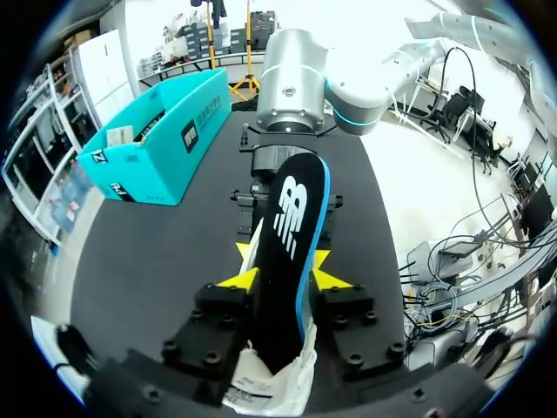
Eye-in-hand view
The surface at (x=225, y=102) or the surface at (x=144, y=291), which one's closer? the surface at (x=144, y=291)
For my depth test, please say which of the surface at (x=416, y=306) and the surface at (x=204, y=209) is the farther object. the surface at (x=416, y=306)
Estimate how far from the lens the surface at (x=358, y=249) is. 278 mm
